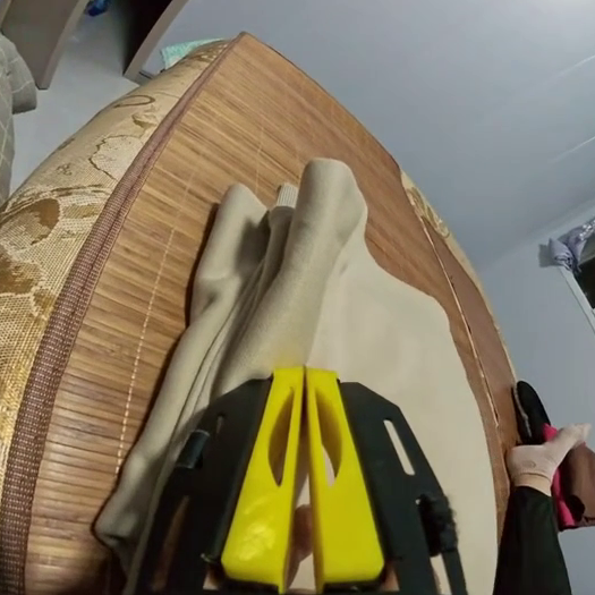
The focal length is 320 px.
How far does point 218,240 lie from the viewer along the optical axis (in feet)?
0.722

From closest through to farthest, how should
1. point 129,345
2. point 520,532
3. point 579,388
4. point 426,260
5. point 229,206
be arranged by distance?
point 129,345 < point 229,206 < point 520,532 < point 426,260 < point 579,388

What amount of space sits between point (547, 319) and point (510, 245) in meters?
0.714

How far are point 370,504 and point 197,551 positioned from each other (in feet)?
0.137

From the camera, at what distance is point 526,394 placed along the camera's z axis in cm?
98.7

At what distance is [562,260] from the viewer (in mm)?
2130

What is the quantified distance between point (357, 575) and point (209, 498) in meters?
0.039

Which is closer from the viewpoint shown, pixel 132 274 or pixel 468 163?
pixel 132 274

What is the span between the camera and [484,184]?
6.320 feet

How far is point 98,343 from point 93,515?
0.266ft

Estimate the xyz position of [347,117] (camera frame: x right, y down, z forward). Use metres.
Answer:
(0.173, -0.657, 1.090)

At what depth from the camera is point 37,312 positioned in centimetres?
12.9

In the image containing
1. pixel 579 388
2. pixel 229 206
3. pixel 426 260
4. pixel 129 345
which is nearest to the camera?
pixel 129 345

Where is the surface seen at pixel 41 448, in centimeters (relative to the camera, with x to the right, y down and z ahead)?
(-10.6, 5.4, 9.6)

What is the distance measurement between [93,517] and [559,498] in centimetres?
97.9

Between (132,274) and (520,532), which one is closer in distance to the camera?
(132,274)

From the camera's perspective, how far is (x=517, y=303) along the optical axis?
2.249 meters

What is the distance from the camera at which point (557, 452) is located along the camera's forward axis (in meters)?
0.551

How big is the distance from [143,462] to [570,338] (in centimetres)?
268.3

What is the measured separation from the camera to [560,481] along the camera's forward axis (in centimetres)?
58.5

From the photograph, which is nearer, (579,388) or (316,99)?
(316,99)

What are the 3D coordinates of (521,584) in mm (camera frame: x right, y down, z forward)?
(369, 423, 289)

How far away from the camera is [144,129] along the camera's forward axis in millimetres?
269
